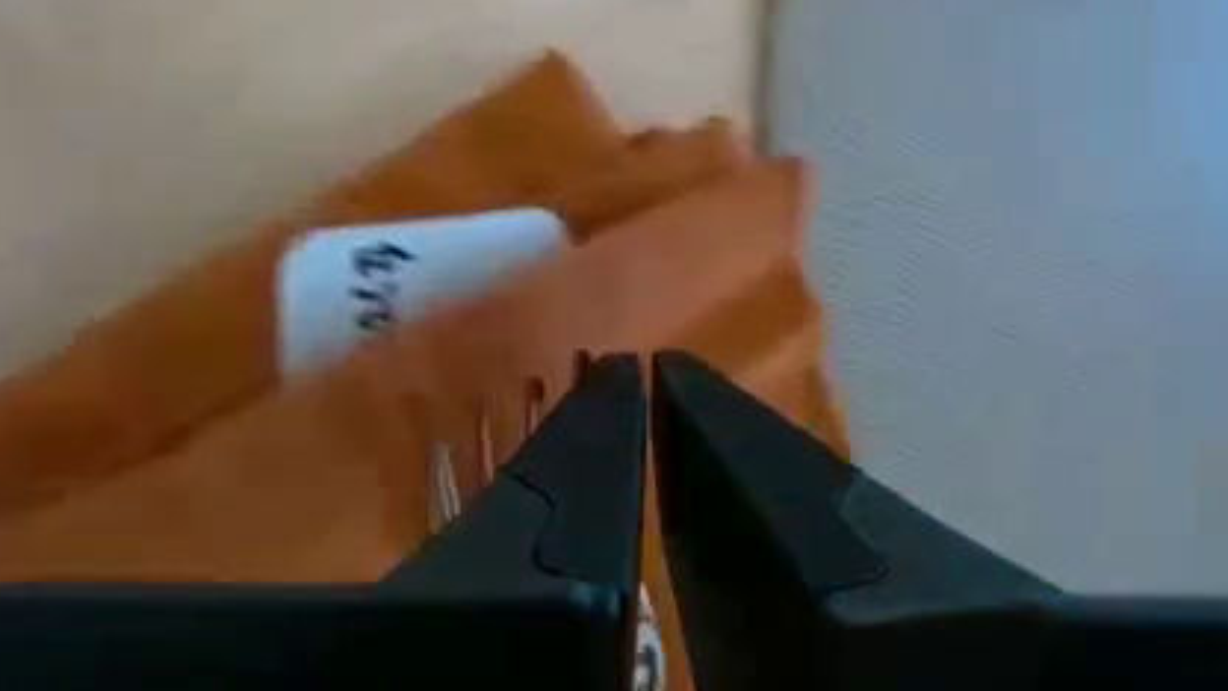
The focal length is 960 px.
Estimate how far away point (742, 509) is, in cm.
6.8
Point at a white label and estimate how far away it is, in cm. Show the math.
Location: (417, 279)
Edges: (279, 315), (518, 206)
Apparent size = √((518 − 279)² + (315 − 206)²) = 263 px
True size ≈ 2.9 cm
Depth = focal length × true size / apparent size = 960 × 2.9 / 263 = 10.6 cm
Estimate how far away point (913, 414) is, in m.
0.15
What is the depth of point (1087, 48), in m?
0.16
